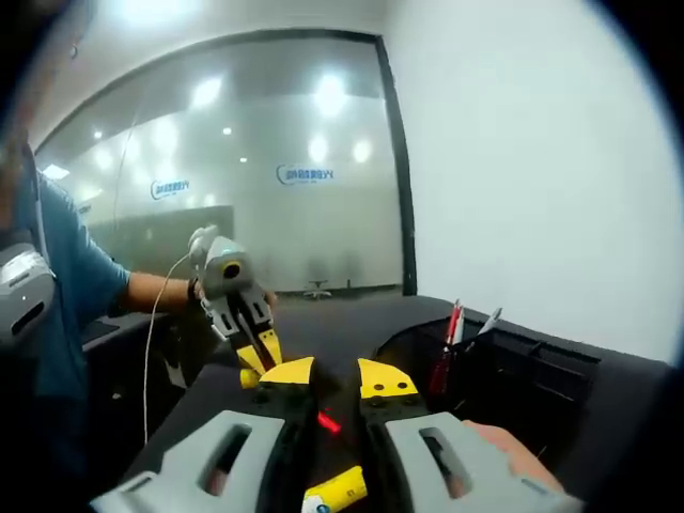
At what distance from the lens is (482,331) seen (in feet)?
0.698

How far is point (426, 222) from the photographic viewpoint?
0.852 meters

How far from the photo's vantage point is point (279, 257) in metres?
0.911

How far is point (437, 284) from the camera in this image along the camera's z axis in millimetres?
795

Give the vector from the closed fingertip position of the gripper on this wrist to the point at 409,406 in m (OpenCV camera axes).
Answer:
(0.014, 0.000, -0.061)

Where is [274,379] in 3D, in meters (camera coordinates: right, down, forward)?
(-0.026, 0.050, 0.078)

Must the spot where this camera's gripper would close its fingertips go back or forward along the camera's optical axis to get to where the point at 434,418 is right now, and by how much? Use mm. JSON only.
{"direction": "back", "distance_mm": 73}

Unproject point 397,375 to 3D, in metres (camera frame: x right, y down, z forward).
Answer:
(0.026, 0.056, 0.092)

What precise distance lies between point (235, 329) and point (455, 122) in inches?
31.56

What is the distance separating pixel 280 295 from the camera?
3.009ft

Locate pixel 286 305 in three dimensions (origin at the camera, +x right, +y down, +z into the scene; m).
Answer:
(-0.224, 0.210, 0.925)

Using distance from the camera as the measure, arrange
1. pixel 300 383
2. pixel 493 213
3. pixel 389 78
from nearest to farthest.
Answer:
pixel 300 383, pixel 493 213, pixel 389 78

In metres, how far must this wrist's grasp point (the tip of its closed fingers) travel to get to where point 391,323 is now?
0.480

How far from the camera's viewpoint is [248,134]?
86.6 cm

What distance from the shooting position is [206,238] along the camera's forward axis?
9.70 inches

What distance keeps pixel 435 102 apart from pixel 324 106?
1.738 ft

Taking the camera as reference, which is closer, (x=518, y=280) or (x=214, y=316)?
(x=214, y=316)

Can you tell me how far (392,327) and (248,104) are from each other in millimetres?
1134

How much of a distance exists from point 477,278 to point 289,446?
2.248 feet

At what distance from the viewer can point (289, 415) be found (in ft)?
0.189

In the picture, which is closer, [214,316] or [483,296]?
[214,316]

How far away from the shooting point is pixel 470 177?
566mm

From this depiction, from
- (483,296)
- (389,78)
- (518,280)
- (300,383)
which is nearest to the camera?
(300,383)

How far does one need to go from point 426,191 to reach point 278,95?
2.761 feet

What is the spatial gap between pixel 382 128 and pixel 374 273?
696 mm

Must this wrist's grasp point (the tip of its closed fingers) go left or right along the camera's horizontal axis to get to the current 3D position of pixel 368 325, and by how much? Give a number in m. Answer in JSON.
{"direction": "right", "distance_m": 0.063}

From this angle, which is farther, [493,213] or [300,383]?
[493,213]
